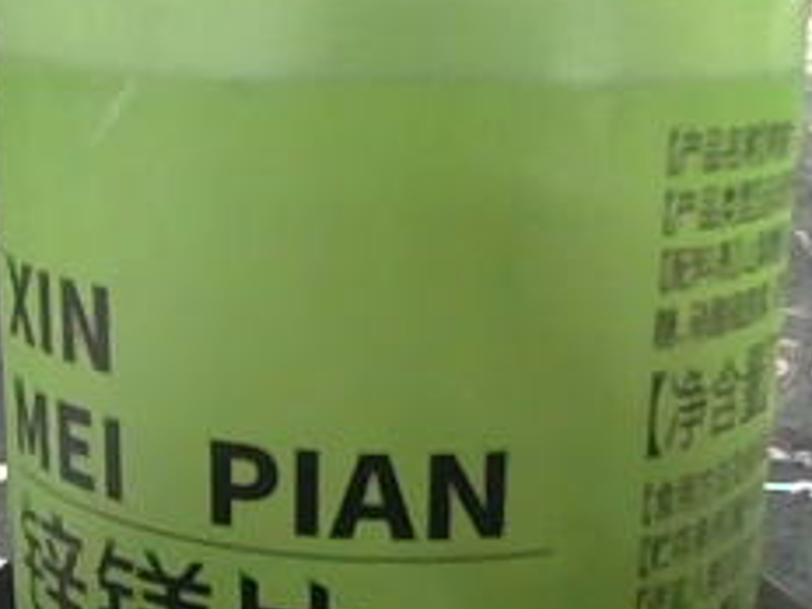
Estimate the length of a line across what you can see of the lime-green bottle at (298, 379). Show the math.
Physical span ≈ 4.4 cm
Edges: (5, 379), (775, 379)
Span in pixels = 775 - 5 = 770 px
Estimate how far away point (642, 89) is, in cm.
6.5
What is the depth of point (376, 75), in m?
0.062
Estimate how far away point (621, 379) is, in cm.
6.9
